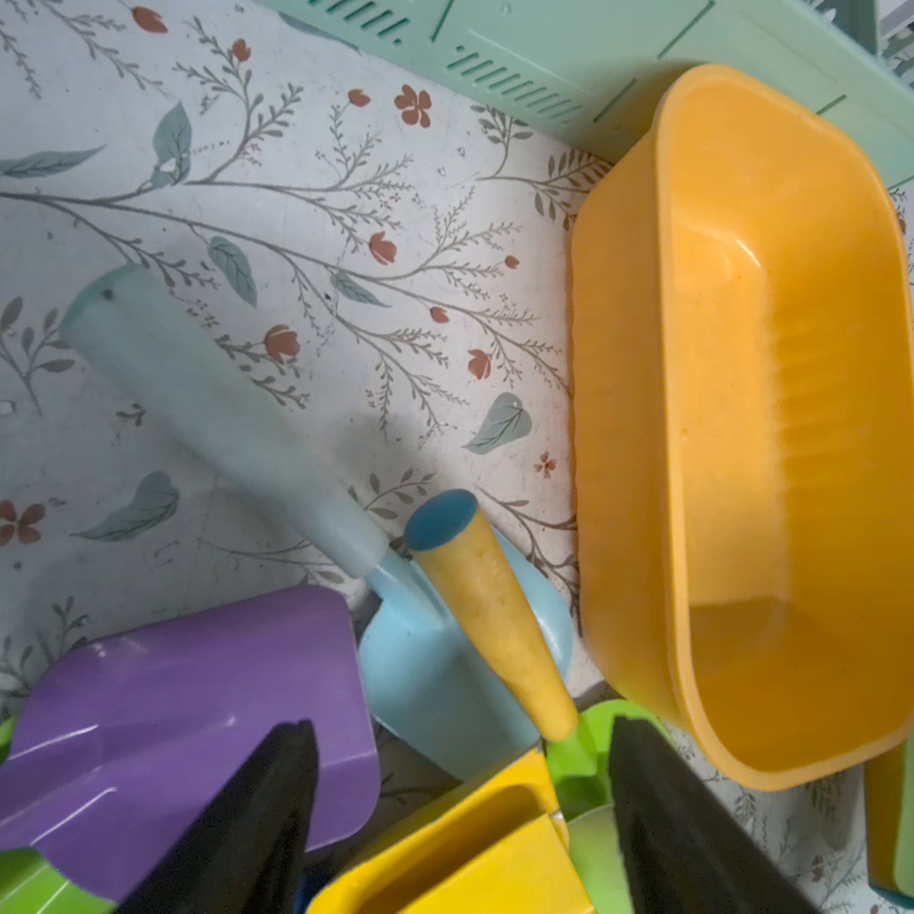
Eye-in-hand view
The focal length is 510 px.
The left-right offset of the purple shovel @ (145,718) with respect to the end effector is 7.9 centimeters left.
Only counting the approach direction, the purple shovel @ (145,718) is forward of the fingertip plane by 2.6 centimeters.
